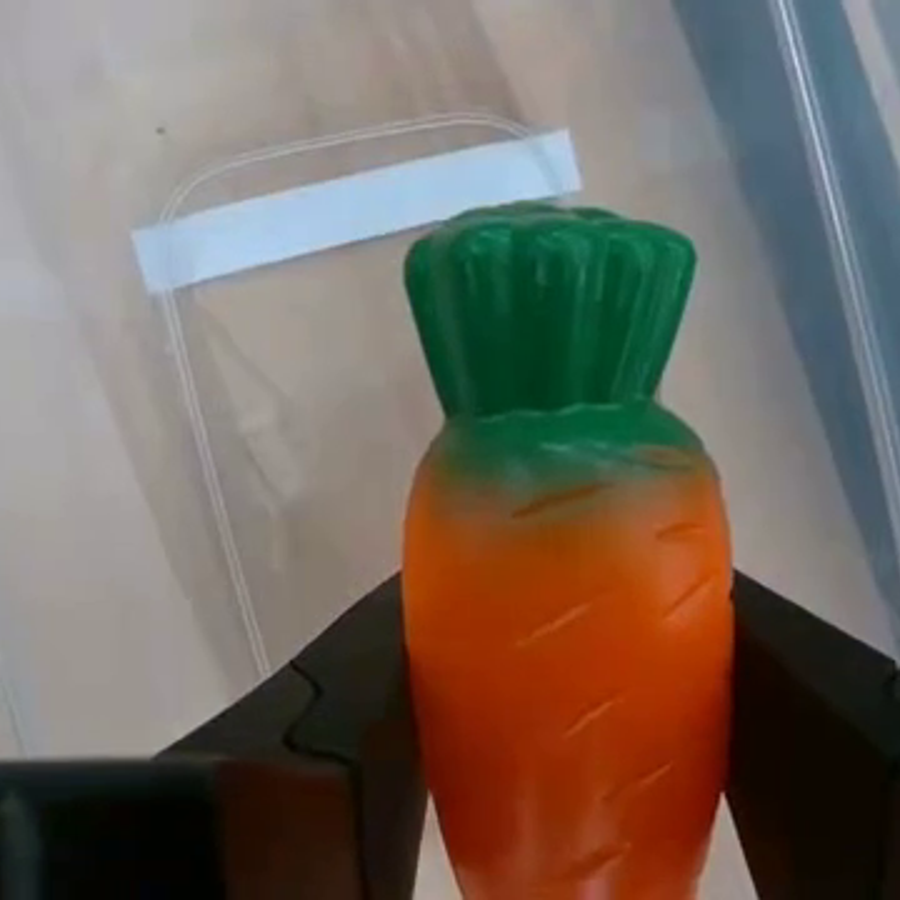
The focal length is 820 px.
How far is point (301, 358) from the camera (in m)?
0.155
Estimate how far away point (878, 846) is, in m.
0.065
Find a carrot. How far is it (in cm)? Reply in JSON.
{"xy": [568, 558], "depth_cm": 7.8}
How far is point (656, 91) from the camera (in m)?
0.167
